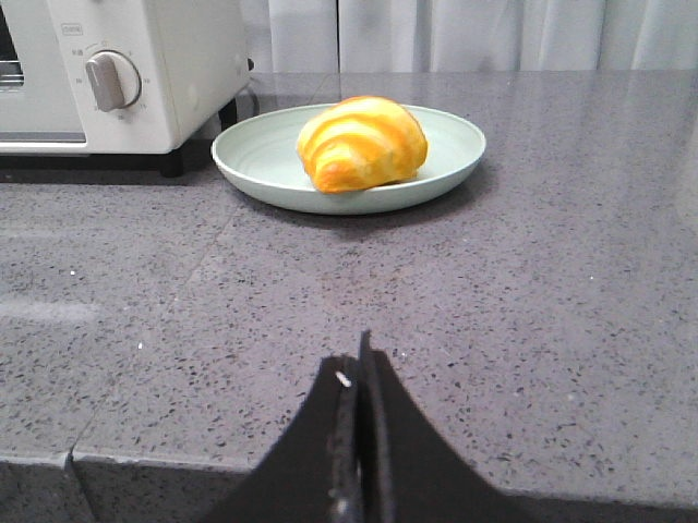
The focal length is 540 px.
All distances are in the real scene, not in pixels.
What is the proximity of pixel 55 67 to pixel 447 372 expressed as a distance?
32.0 centimetres

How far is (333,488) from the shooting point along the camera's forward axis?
0.068 metres

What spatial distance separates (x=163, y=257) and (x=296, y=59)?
0.494 m

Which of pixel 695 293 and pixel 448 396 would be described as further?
pixel 695 293

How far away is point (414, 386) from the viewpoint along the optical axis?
0.211 meters

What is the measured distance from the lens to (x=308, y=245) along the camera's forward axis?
1.024 feet

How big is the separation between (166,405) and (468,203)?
230 mm

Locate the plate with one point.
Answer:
(446, 173)

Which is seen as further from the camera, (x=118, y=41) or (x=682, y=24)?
(x=682, y=24)

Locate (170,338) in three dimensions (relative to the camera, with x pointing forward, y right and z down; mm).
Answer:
(242, -78, 40)

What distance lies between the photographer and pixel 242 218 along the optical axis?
0.346 meters

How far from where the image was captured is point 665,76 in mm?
653

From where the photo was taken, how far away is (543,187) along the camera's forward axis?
1.226 feet

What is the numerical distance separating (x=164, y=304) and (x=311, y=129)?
14.0cm

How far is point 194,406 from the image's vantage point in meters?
0.205

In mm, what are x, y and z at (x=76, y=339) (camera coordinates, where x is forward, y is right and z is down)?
(243, -121, 41)

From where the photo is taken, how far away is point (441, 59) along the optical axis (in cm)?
70.7

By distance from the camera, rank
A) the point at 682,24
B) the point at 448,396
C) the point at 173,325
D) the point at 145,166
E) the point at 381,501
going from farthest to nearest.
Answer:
the point at 682,24 → the point at 145,166 → the point at 173,325 → the point at 448,396 → the point at 381,501
